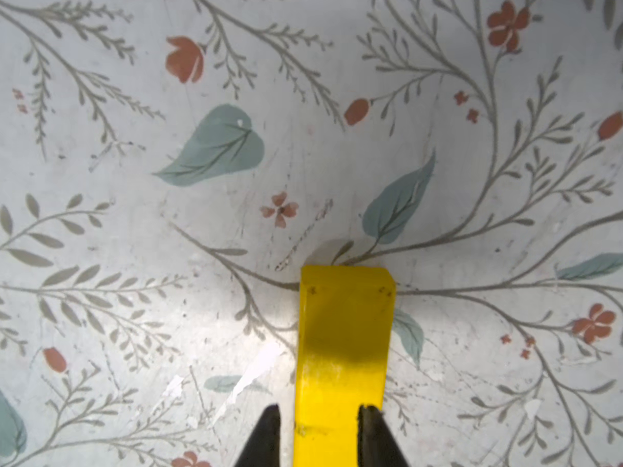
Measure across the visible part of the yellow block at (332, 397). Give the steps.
True size: about 2.8 cm
Opposite edges: (296, 396), (382, 400)
Size in the image = sqrt((382 - 296)^2 + (400 - 396)^2) = 86 px
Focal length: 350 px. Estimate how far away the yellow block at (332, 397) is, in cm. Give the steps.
Depth = focal length * true size / size in the image = 350 * 2.8 / 86 = 11.4 cm
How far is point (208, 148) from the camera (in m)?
0.106
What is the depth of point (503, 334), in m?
0.130
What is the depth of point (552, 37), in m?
0.107
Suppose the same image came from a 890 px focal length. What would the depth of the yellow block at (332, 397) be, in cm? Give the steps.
Depth = focal length * true size / size in the image = 890 * 2.8 / 86 = 29.0 cm
